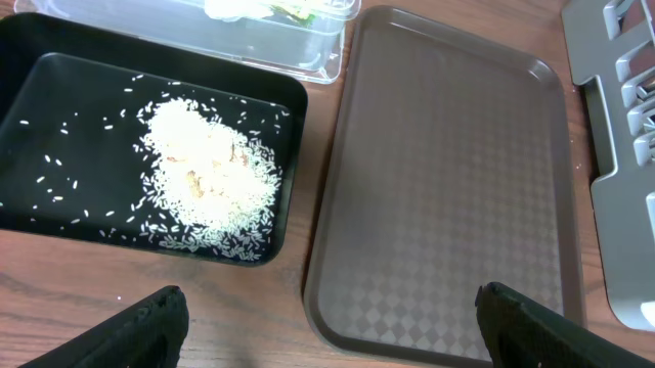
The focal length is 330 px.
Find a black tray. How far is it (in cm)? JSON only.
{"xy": [72, 64], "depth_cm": 31.9}
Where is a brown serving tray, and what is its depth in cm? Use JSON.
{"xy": [446, 220], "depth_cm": 36.1}
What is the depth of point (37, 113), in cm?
29.8
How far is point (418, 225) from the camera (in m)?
0.350
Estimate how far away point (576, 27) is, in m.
0.494
